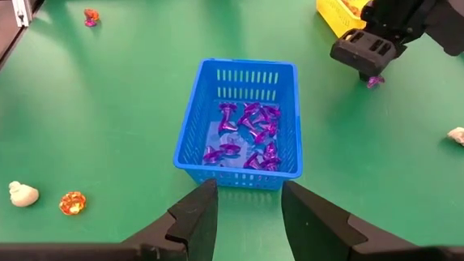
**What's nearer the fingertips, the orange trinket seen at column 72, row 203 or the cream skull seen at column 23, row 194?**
The orange trinket.

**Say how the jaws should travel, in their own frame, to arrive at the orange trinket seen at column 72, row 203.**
Left by 16.4 cm; down by 8.9 cm; forward by 12.7 cm.

